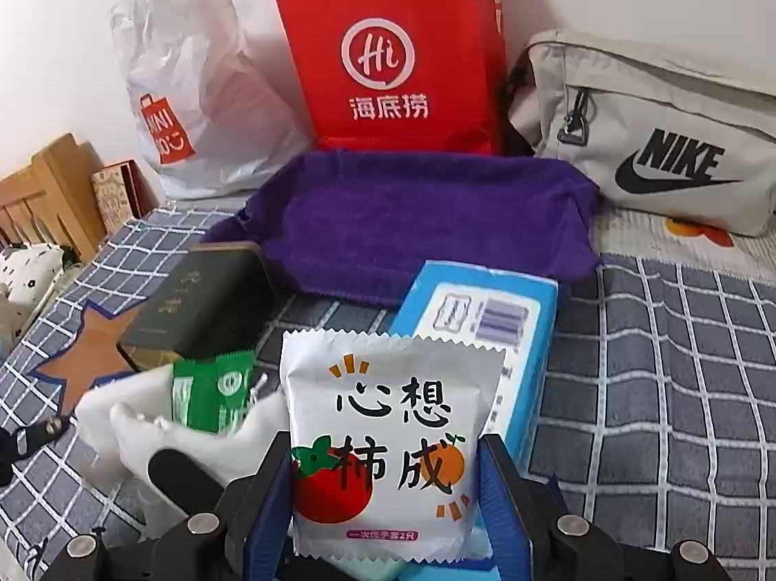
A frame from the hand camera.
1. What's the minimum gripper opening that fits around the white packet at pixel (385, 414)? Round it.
5 cm
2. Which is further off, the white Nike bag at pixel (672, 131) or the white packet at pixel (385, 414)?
the white Nike bag
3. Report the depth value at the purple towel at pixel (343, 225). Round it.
42 cm
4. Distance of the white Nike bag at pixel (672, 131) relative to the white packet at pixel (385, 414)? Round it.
40 cm
